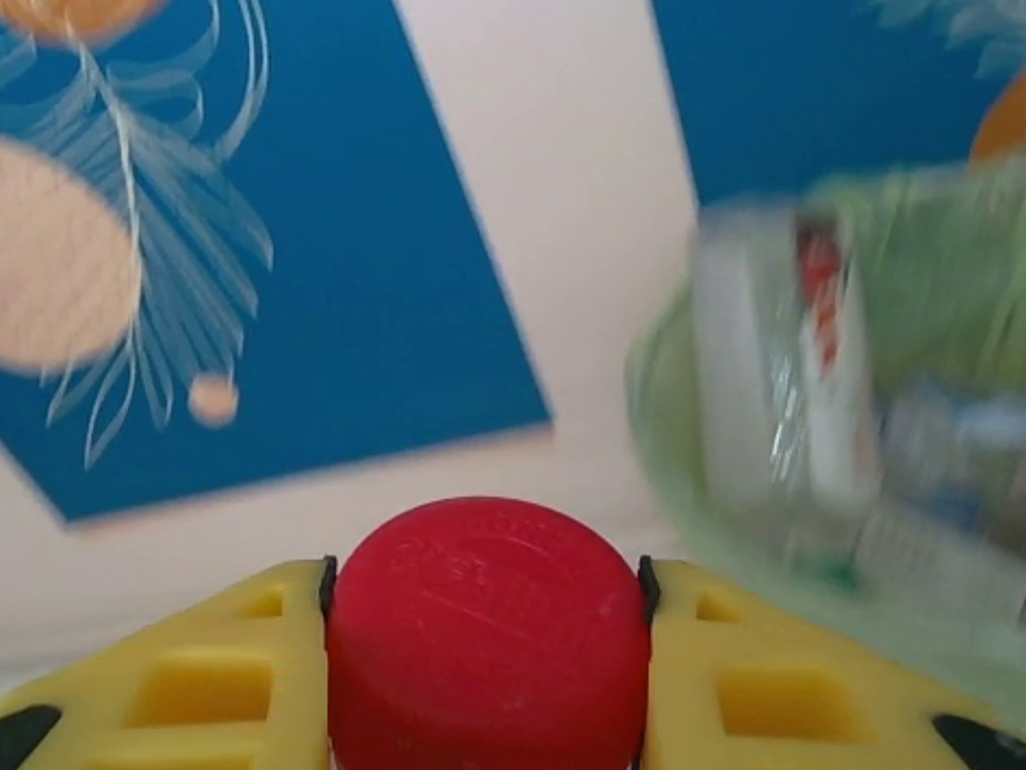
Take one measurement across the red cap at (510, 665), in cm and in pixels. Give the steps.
True size ≈ 2.7 cm
Opposite edges: (330, 665), (647, 665)
Apparent size = 647 − 330 = 317 px
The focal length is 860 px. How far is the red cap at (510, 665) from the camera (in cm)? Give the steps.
Distance = focal length × true size ÷ apparent size = 860 × 2.7 ÷ 317 = 7.3 cm
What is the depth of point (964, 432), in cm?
39.4
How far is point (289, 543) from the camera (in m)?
0.672
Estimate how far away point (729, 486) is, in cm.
36.6
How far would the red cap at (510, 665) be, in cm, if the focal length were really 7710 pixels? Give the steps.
Distance = focal length × true size ÷ apparent size = 7710 × 2.7 ÷ 317 = 65.7 cm
